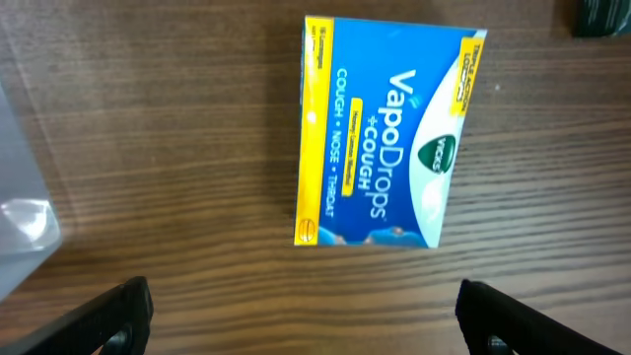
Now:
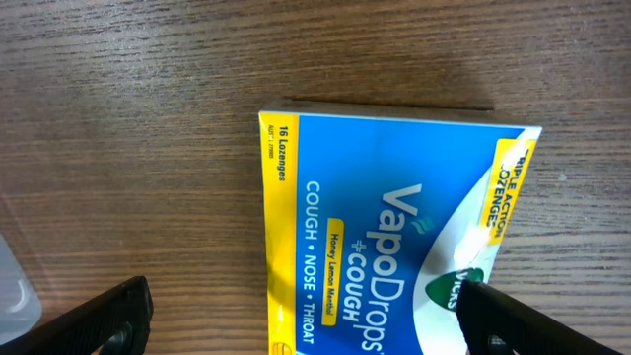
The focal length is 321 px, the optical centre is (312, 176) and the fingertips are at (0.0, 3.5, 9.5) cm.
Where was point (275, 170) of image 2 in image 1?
[315, 60]
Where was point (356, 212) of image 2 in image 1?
[371, 92]
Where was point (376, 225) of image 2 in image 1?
[384, 102]
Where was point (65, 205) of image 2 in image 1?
[102, 124]
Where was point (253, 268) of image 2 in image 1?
[272, 177]
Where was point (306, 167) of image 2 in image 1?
[337, 58]
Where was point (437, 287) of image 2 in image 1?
[425, 152]
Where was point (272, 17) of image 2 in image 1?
out of view
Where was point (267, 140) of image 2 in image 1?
[311, 37]
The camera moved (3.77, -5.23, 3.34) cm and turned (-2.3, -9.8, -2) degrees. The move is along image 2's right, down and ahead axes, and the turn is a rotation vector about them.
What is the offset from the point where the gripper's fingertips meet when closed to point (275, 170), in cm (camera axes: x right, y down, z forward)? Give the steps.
In image 1: (315, 60)
Lens distortion: small
Without the rotation = (315, 60) rotated by (2.3, 9.8, 2) degrees = (375, 44)
Disparity in y = 44 - 170 = -126 px
Pixels from centre = 44 - 176 = -132 px
Depth = (focal length · move down - pixels from centre · move ahead) / disparity = (321 · (-5.23) - (-132) · 3.34) / (-126) = (-1678.83 - (-440.88)) / (-126) = -1237.95 / (-126) = 9.8 cm
Right of the camera = (x - centre x) · depth / focal length = (275 - 312) · 9.8 / 321 = -1.1 cm
Down from the camera = (y - centre y) · depth / focal length = (170 - 176) · 9.8 / 321 = -0.2 cm
From the fingertips = (right, down, depth) - fingertips = (-1.1, -0.2, 9.8) - (0.0, 3.5, 9.5) = (-1.1, -3.7, 0.3) cm
Between the fingers? no
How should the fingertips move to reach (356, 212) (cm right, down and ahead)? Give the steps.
In image 1: (371, 92)
Lens distortion: small
Without the rotation = (371, 92) rotated by (2.3, 9.8, 2) degrees = (435, 77)
Disparity in y = 77 - 212 = -135 px
Pixels from centre = 77 - 176 = -99 px
Depth = (focal length · move down - pixels from centre · move ahead) / disparity = (321 · (-5.23) - (-99) · 3.34) / (-135) = (-1678.83 - (-330.66)) / (-135) = -1348.17 / (-135) = 10.0 cm
Right of the camera = (x - centre x) · depth / focal length = (356 - 312) · 10.0 / 321 = 1.4 cm
Down from the camera = (y - centre y) · depth / focal length = (212 - 176) · 10.0 / 321 = 1.1 cm
From the fingertips = (right, down, depth) - fingertips = (1.4, 1.1, 10.0) - (0.0, 3.5, 9.5) = (1.4, -2.4, 0.5) cm
Between the fingers? no
